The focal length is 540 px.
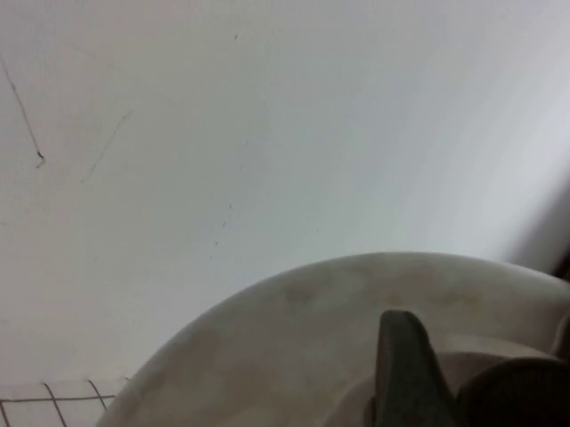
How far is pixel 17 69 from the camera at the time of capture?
0.281 metres

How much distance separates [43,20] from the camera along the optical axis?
0.905 ft

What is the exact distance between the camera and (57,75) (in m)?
0.294

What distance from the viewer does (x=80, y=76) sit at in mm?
302

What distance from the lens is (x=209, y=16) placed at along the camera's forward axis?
32.7 centimetres

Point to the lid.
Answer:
(294, 338)

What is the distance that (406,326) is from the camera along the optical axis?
104mm

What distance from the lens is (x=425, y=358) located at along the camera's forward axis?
91 mm
